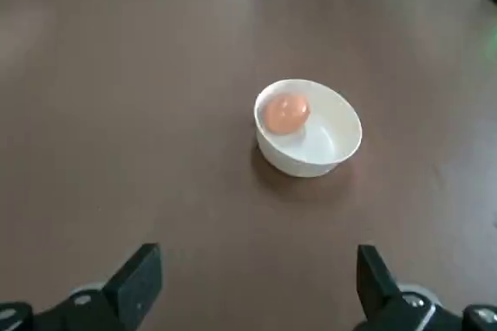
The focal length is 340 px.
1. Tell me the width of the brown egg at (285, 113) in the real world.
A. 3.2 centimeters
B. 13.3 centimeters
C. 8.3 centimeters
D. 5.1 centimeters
D
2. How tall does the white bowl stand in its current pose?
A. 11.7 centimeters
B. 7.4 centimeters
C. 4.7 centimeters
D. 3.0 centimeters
C
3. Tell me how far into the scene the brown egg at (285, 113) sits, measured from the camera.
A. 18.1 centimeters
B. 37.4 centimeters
B
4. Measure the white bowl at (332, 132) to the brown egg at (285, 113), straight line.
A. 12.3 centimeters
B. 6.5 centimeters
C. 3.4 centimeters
B
